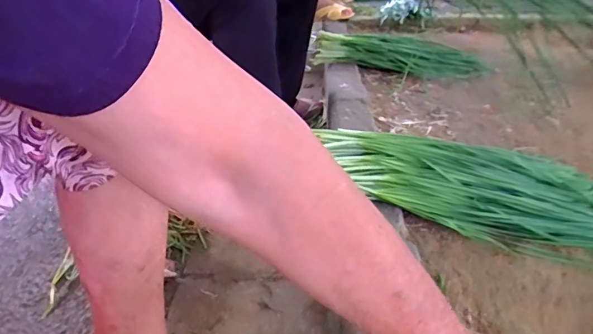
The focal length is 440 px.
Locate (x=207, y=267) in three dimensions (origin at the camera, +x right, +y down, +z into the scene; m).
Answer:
(-0.146, 0.165, 0.732)

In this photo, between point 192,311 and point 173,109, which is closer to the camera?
point 173,109

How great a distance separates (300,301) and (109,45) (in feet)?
1.888

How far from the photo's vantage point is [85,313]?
2.096 feet

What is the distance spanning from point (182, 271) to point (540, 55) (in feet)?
3.821

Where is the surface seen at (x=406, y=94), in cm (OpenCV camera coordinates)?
(26.4, -17.5, 107.0)

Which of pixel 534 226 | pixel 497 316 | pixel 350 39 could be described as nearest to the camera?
pixel 497 316

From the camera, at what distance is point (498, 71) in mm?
1098

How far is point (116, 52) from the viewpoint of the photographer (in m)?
0.156

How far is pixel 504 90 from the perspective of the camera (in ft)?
3.407

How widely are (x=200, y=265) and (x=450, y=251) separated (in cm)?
39.5

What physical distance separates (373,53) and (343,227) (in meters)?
1.013

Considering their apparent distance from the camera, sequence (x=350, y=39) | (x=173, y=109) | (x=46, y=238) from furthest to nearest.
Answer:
(x=350, y=39), (x=46, y=238), (x=173, y=109)

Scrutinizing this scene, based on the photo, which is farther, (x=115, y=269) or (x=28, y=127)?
(x=115, y=269)

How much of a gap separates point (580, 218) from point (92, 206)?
62.0 cm

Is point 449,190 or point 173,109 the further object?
point 449,190

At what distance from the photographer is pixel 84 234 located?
0.365m

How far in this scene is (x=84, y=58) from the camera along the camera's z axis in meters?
0.152

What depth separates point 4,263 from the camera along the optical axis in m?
0.728

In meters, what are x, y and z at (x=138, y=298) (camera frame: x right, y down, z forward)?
(-0.144, 0.120, 0.405)

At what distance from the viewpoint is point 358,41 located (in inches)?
46.10

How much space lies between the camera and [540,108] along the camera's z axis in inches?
37.28

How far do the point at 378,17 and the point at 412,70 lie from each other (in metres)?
0.520
